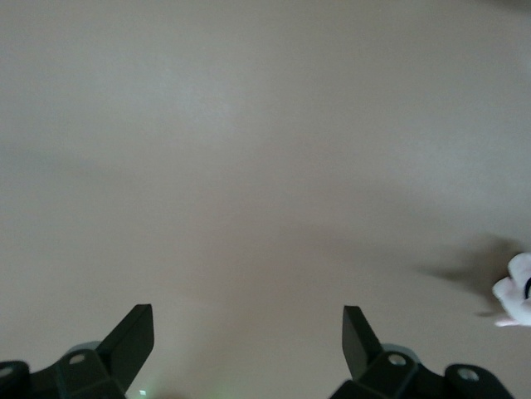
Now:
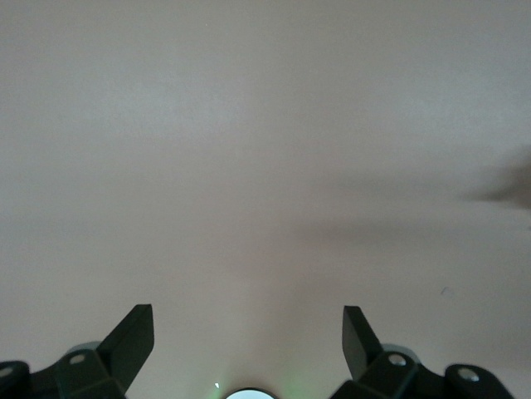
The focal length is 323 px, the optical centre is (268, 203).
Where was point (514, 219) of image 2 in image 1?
[465, 302]
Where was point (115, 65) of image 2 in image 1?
[110, 67]
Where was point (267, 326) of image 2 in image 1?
[204, 348]
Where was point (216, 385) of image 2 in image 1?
[142, 392]
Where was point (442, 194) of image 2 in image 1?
[399, 262]
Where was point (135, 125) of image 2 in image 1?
[117, 128]
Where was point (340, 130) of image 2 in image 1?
[313, 179]
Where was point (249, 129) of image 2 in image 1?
[225, 157]
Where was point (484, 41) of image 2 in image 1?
[468, 125]
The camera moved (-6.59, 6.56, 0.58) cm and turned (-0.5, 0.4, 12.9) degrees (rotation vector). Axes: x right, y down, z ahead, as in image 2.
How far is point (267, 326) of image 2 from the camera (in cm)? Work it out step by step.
Match in image 1: (204, 348)
Lens distortion: small
Corrected for the turn = (204, 348) rotated by (0.5, -0.4, -12.9) degrees = (236, 356)
Parallax in x = 236 - 267 = -31 px
Pixels from centre = 236 - 268 = -32 px
Depth = (focal length · move right - pixels from centre · move ahead) / parallax = (323 · (-6.59) - (-32) · 0.58) / (-31) = (-2128.57 - (-18.56)) / (-31) = -2110.01 / (-31) = 68.1 cm
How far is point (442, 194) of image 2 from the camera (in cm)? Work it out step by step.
Match in image 1: (399, 262)
Lens distortion: small
Corrected for the turn = (399, 262) rotated by (0.5, -0.4, -12.9) degrees = (406, 229)
Parallax in x = 406 - 442 = -36 px
Pixels from centre = 406 - 268 = 138 px
Depth = (focal length · move right - pixels from centre · move ahead) / parallax = (323 · (-6.59) - 138 · 0.58) / (-36) = (-2128.57 - 80.04) / (-36) = -2208.61 / (-36) = 61.4 cm
